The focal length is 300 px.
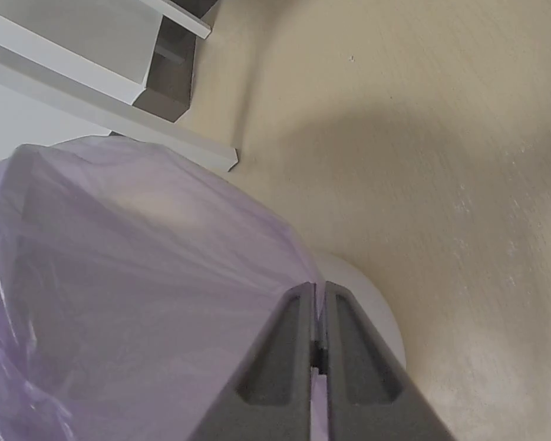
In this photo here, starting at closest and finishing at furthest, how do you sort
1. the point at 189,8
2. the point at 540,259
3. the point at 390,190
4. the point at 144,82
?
the point at 540,259, the point at 390,190, the point at 144,82, the point at 189,8

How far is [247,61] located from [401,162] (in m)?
0.323

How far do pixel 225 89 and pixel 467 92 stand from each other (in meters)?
0.384

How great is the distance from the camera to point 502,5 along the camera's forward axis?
174 mm

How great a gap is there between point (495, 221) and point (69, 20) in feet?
2.167

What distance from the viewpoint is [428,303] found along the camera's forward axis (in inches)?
8.61

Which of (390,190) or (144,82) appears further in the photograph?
(144,82)

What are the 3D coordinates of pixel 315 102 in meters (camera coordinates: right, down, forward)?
(0.044, -0.132, 0.324)

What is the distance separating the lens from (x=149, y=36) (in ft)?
1.733

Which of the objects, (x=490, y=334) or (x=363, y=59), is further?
(x=363, y=59)

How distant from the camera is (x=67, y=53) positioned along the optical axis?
40.5cm

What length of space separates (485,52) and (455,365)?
0.248 meters

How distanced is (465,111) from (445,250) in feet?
0.366

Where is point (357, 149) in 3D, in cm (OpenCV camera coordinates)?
(7.8, -6.5, 27.8)

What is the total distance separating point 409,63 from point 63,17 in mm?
561

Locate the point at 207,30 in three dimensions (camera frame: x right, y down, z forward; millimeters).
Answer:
(-159, -393, 563)

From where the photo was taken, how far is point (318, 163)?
0.311m

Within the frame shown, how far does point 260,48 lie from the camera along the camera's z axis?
42.3 centimetres

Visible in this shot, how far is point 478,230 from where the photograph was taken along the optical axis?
0.639 feet

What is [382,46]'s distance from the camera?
0.870ft

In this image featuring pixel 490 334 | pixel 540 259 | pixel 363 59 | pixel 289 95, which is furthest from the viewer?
pixel 289 95

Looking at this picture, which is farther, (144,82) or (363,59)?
(144,82)

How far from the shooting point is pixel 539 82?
160 mm
